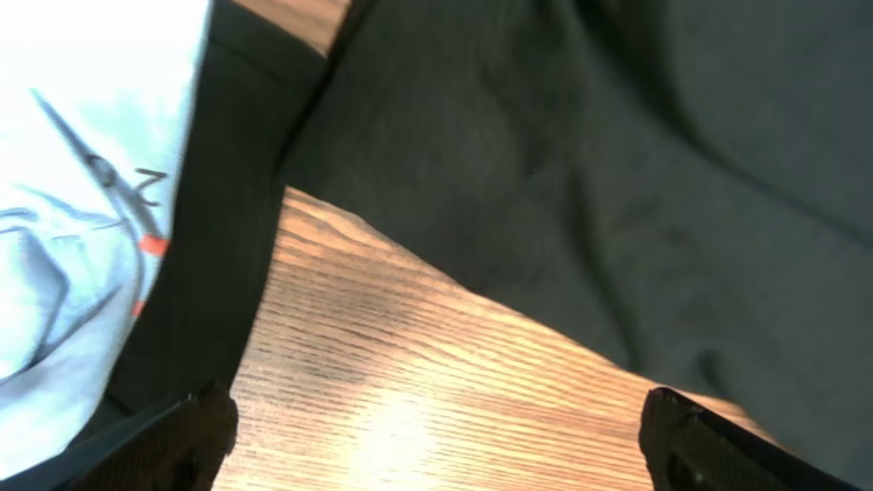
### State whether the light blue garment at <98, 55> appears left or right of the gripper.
Going by the photo, left.

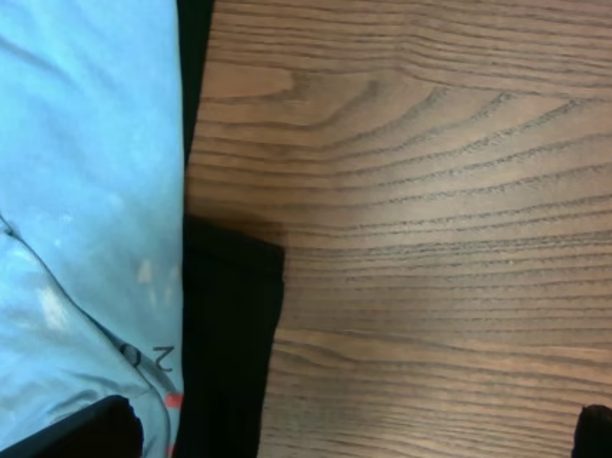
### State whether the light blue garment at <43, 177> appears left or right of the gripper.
Going by the photo, left.

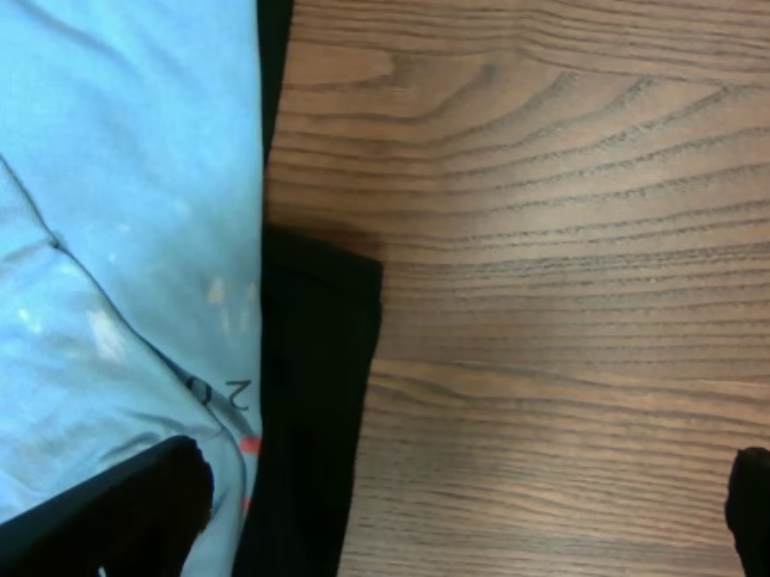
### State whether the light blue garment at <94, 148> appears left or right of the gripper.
Going by the photo, left.

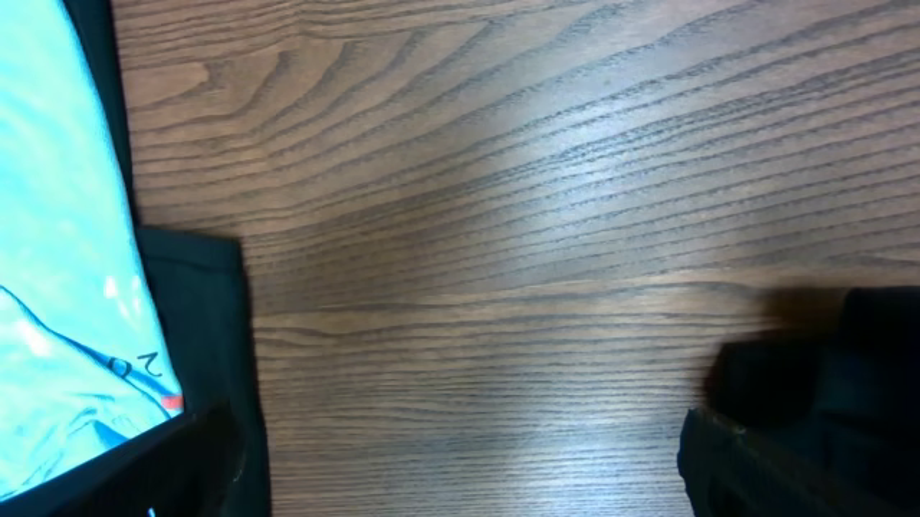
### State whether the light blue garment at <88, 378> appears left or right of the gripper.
Going by the photo, left.

